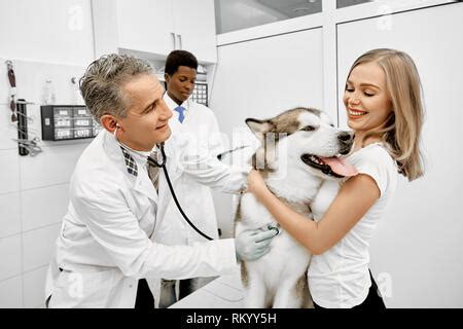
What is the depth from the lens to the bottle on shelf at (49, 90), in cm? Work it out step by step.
Opposite edges: (49, 79), (49, 104)
Physical size across the view ~ 10.2 cm
Size in pixels = 104 - 79 = 25 px
Focal length ~ 320 px
Distance = focal length * physical size / size in pixels = 320 * 10.2 / 25 = 130.6 cm
